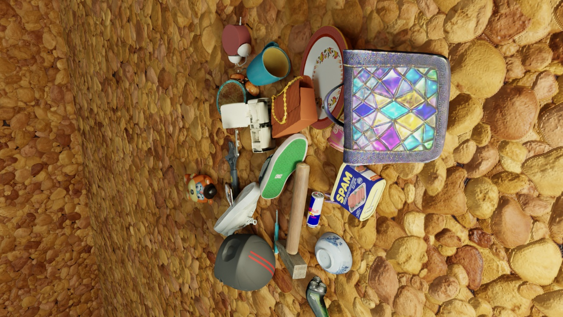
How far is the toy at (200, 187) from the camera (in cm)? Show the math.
Opposite edges: (186, 190), (217, 190)
Physical span parallel to the image plane ≈ 10.8 cm
Span in pixels = 217 - 186 = 31 px
Focal length ≈ 400 px
Distance from the camera = focal length · physical span / span in pixels = 400 · 10.8 / 31 = 139.4 cm
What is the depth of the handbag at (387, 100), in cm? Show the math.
Opposite edges: (323, 107), (449, 107)
Physical span parallel to the image plane ≈ 22.9 cm
Span in pixels = 449 - 323 = 126 px
Distance from the camera = focal length · physical span / span in pixels = 400 · 22.9 / 126 = 72.7 cm
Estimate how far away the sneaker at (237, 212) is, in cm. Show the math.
Opposite edges: (258, 183), (219, 233)
Physical span parallel to the image plane ≈ 20.0 cm
Span in pixels = √((258 - 219)² + (233 - 183)²) = 63 px
Distance from the camera = focal length · physical span / span in pixels = 400 · 20.0 / 63 = 127.0 cm
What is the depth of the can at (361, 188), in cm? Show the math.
Opposite edges: (367, 167), (348, 211)
Physical span parallel to the image plane ≈ 10.8 cm
Span in pixels = √((367 - 348)² + (211 - 167)²) = 48 px
Distance from the camera = focal length · physical span / span in pixels = 400 · 10.8 / 48 = 90.0 cm
